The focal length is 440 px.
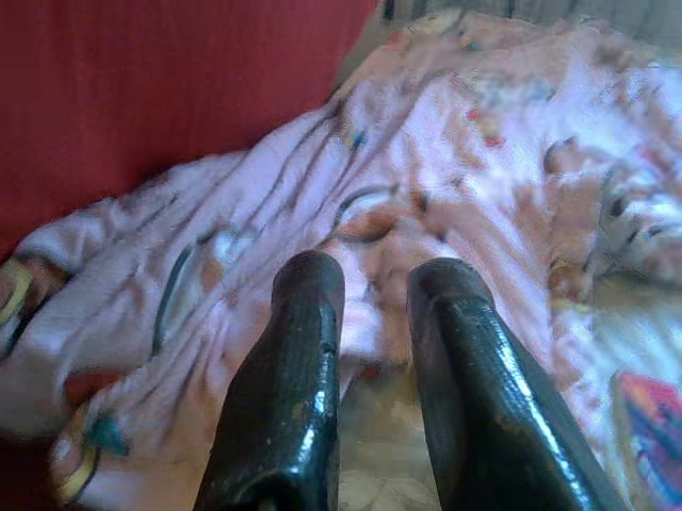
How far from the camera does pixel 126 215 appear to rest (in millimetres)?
427

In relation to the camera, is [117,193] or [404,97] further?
[404,97]

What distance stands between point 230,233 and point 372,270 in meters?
0.154

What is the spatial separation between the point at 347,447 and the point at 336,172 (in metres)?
0.361

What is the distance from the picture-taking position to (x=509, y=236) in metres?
0.469

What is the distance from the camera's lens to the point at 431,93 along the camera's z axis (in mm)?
820

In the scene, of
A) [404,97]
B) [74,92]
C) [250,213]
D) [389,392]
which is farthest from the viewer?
[404,97]

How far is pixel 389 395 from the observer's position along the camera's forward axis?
1.258ft

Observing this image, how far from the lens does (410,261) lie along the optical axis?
406mm

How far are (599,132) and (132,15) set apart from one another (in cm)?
77.2

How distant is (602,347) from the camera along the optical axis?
1.441 ft

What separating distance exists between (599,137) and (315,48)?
52.7 centimetres

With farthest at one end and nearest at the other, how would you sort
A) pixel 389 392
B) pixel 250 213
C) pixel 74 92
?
pixel 250 213
pixel 389 392
pixel 74 92

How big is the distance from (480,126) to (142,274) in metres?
0.611

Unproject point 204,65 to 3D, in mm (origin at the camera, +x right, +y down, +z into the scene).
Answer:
(-134, -185, 418)

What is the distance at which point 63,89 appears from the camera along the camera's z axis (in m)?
0.311

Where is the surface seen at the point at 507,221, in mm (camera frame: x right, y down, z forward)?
(185, -38, 482)

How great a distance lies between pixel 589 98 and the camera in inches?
34.47

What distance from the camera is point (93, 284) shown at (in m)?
0.389

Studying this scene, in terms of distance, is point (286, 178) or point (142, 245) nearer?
point (142, 245)

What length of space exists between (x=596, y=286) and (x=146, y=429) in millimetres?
499

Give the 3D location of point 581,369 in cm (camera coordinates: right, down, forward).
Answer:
(21.6, 10.3, 38.7)

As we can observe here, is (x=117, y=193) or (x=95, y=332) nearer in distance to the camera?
(x=95, y=332)
